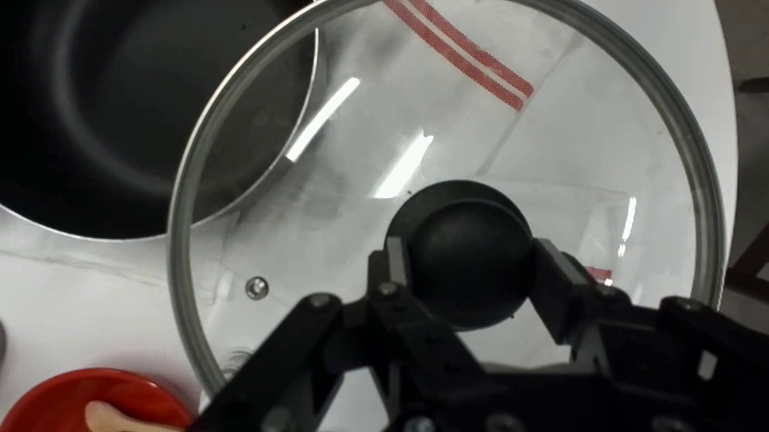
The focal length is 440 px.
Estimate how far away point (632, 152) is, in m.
0.38
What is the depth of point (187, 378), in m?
0.39
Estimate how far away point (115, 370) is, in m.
0.36
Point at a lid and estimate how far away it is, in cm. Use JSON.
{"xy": [500, 93], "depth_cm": 37.1}
